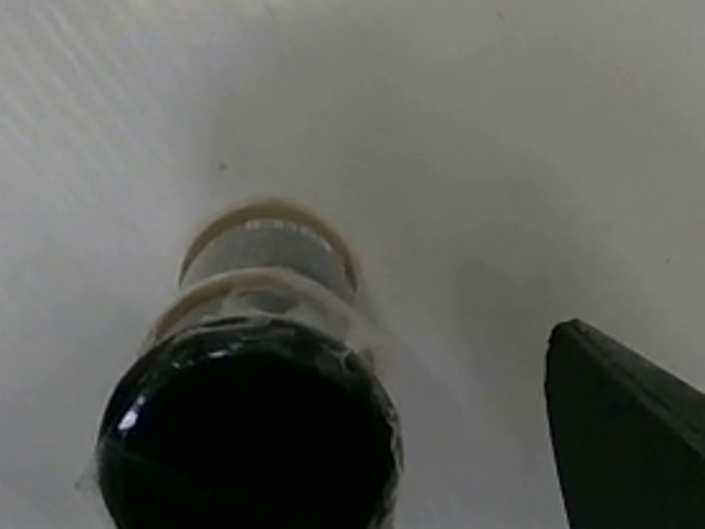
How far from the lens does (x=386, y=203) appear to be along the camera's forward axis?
232 mm

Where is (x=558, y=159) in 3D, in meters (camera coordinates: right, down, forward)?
(0.047, -0.024, 0.232)

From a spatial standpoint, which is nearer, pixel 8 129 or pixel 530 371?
pixel 8 129

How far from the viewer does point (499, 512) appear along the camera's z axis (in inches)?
9.87

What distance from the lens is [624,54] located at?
0.227m

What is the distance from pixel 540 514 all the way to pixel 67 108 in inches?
5.87

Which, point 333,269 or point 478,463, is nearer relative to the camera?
point 333,269

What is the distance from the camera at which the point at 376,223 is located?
232 millimetres

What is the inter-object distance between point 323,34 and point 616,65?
0.067 meters

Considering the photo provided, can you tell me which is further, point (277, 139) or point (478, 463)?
point (478, 463)

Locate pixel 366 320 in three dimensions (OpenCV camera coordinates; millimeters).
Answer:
(3, 13, 237)

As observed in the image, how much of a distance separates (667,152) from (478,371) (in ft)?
0.221

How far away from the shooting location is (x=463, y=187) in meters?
0.232

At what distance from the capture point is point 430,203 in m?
0.232

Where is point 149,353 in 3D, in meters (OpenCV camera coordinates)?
(-0.027, 0.012, 0.134)

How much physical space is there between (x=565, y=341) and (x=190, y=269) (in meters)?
0.101

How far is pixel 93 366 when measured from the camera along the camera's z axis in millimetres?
236

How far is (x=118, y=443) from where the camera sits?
132 millimetres

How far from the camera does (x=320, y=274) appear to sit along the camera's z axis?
0.624 ft

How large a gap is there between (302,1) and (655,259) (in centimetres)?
10.1

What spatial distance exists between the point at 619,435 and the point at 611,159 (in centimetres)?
12.8
